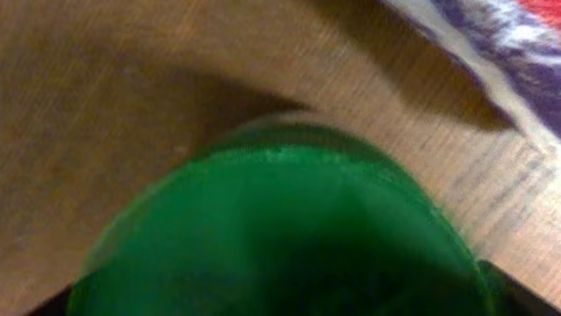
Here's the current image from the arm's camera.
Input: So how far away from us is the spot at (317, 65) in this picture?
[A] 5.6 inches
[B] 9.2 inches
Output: [A]
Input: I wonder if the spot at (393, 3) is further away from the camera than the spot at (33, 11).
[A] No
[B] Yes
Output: [A]
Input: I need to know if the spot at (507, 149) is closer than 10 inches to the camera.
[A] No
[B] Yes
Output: [B]
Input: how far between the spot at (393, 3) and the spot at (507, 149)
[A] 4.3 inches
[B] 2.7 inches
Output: [B]
